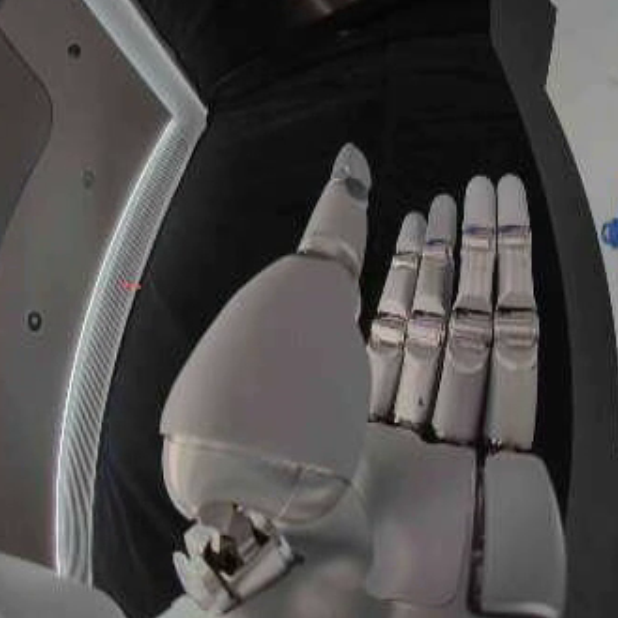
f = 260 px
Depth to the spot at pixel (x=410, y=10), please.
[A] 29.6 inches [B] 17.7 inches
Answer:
[A] 29.6 inches
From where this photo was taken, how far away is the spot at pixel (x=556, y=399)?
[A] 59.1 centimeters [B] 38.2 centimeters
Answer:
[B] 38.2 centimeters
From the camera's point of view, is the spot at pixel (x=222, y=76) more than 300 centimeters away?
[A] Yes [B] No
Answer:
[B] No
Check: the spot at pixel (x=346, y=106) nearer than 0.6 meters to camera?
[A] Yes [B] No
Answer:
[B] No
